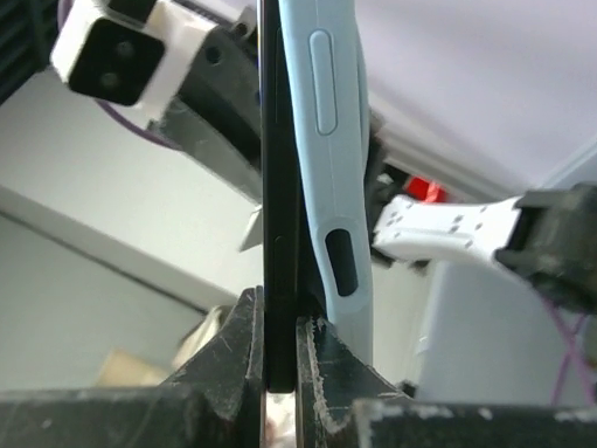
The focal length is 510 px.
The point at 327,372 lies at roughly 8.3 centimeters from the camera.
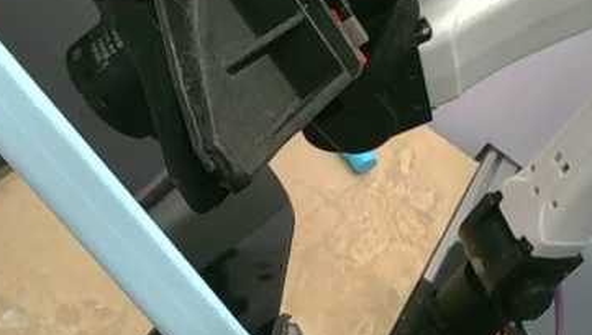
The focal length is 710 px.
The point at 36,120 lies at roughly 10.7 centimeters from the camera.
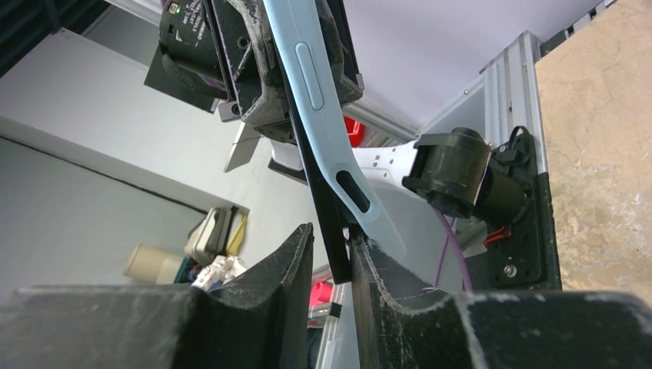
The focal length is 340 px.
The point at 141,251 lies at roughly 227.5 centimeters from the camera.
